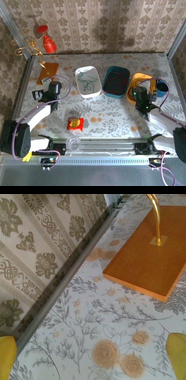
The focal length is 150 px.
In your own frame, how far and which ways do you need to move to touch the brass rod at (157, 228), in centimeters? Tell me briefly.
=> Estimate: 11.6 cm right, 5.1 cm up and 20.3 cm forward.
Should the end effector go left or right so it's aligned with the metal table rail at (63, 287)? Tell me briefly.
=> Confirmed: left.
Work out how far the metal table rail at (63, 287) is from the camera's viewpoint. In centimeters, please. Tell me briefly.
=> 33.2 cm from the camera.
